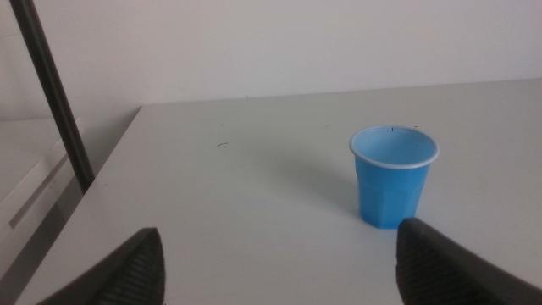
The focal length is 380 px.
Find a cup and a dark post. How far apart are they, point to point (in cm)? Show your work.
Cup: pixel (394, 175), depth ≈ 31.9 cm
Dark post: pixel (52, 93), depth ≈ 42.5 cm
Offset across the image ≈ 35.2 cm
Depth offset = 42.5 - 31.9 = 10.6 cm
Total distance = √(offset across the image² + depth offset²) = √(35.2² + 10.6²) = 36.8 cm
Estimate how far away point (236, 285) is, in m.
0.311
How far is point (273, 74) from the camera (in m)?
0.635
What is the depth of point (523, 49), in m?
0.614
